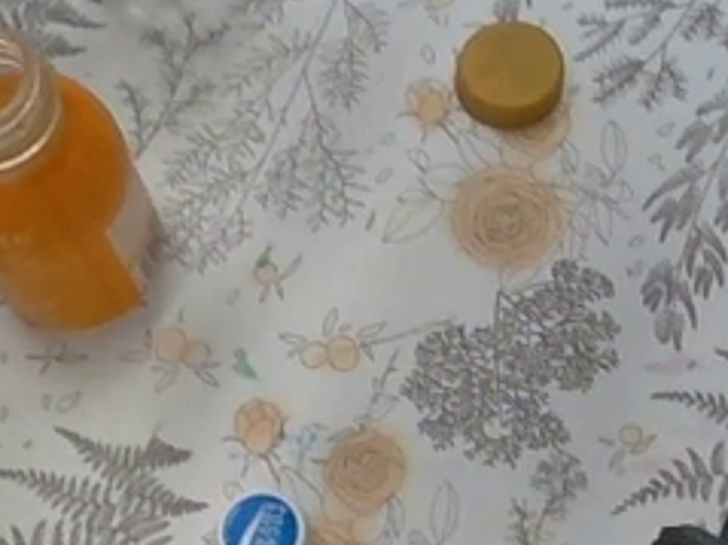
In reality, the golden-brown cap at (504, 71) is 37 mm wide.
In camera coordinates, the bottle at (38, 187) has a depth of 352 mm.
